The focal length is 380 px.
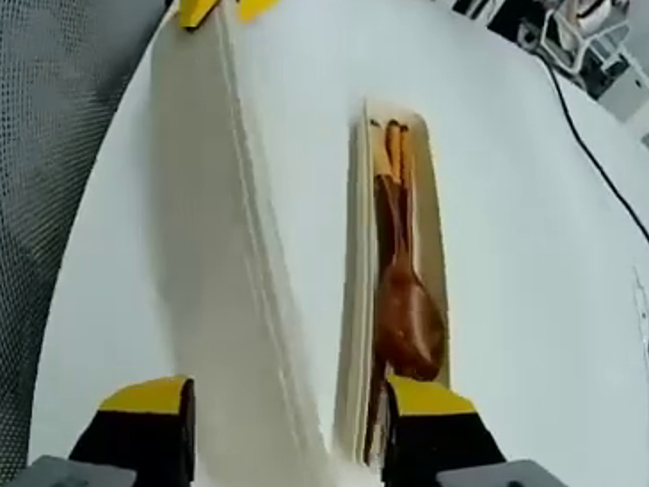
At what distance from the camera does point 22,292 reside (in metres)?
0.148

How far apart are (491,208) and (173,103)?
0.256 metres

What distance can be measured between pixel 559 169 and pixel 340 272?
344 mm

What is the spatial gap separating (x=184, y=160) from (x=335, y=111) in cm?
16.1

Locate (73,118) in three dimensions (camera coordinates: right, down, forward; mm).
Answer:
(-151, -75, 182)

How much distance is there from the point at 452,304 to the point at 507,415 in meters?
0.090

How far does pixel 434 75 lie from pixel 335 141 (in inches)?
7.32

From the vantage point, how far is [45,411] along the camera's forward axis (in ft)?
0.399

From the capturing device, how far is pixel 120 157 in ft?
0.621

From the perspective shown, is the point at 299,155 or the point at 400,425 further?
the point at 299,155

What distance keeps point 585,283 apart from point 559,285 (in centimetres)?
5.8

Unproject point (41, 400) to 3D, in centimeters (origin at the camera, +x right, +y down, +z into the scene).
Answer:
(-12.4, 7.5, 12.3)

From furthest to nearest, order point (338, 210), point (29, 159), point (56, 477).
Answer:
point (338, 210)
point (29, 159)
point (56, 477)

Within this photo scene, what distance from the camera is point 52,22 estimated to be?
139mm

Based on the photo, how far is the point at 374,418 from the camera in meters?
0.177

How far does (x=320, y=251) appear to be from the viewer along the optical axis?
21.4cm

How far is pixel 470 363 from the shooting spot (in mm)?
220

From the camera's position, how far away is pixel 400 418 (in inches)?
3.53

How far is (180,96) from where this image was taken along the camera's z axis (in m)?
0.142

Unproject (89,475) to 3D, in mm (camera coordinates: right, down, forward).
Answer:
(-42, 46, 51)

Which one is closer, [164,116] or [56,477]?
[56,477]

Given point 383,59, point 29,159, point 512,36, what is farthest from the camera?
point 512,36

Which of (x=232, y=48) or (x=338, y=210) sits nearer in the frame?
(x=232, y=48)
